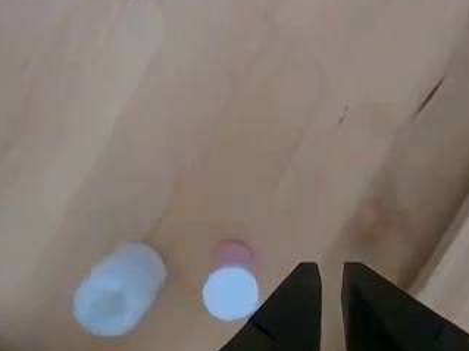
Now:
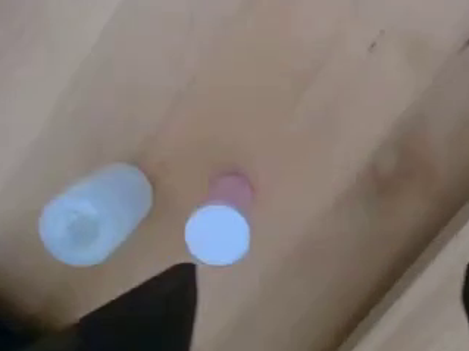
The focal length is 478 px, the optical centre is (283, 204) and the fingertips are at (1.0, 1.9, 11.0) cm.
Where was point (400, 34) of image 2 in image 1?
[362, 107]
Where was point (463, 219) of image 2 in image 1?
[438, 258]
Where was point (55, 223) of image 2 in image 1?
[86, 303]
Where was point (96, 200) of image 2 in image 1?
[121, 276]
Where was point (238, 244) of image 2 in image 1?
[251, 300]
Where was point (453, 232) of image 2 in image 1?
[431, 271]
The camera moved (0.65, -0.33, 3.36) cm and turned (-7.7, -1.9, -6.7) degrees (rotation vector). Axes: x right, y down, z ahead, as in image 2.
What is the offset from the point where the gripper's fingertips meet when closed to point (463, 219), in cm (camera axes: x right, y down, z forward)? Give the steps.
Same point in image 1: (438, 258)
Lens distortion: small, but the point shifts too little to triangulate reliably
Depth by eye ≈ 21.7 cm
Right of the camera = (x - centre x) * depth / focal length = (463 - 283) * 21.7 / 478 = 8.2 cm
Down from the camera = (y - centre y) * depth / focal length = (219 - 204) * 21.7 / 478 = 0.7 cm
Offset = (right, down, depth) - fingertips = (8.2, 0.7, 21.7) - (1.0, 1.9, 11.0) = (7.2, -1.2, 10.7) cm
If I closed now, would that point be between the fingertips? no
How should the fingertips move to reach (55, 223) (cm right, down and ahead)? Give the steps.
Same point in image 1: (86, 303)
Lens distortion: small
Corrected for the turn = (86, 303) rotated by (7.7, 1.9, 6.7) degrees = (101, 215)
Disparity in x = 101 - 55 = 46 px
Pixels from centre = 101 - 283 = -182 px
Depth = (focal length * move right - pixels from centre * move ahead) / disparity = (478 * 0.65 - (-182) * 3.36) / 46 = (310.7 - (-611.52)) / 46 = 922.22 / 46 = 20.0 cm
Right of the camera = (x - centre x) * depth / focal length = (55 - 283) * 20.0 / 478 = -9.5 cm
Down from the camera = (y - centre y) * depth / focal length = (223 - 204) * 20.0 / 478 = 0.8 cm
Offset = (right, down, depth) - fingertips = (-9.5, 0.8, 20.0) - (1.0, 1.9, 11.0) = (-10.5, -1.1, 9.0) cm
If I closed now, would that point be between the fingertips? no
